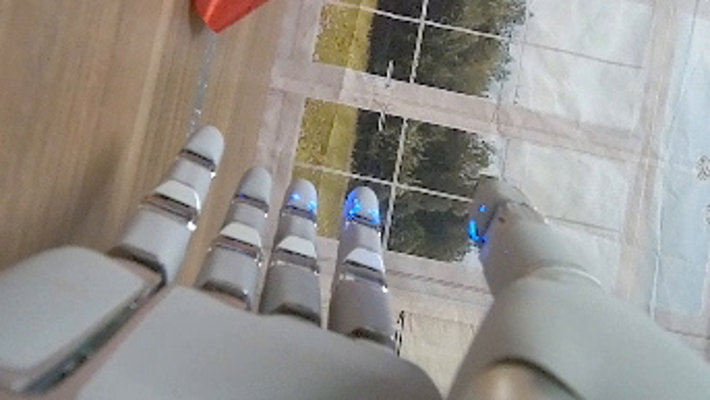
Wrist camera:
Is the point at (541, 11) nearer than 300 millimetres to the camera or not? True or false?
false
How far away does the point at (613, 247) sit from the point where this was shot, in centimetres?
58.7 centimetres
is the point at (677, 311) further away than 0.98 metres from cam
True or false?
false
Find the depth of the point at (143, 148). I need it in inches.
8.9 inches
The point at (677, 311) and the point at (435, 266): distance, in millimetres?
314 millimetres
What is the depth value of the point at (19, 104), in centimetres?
13.2 centimetres
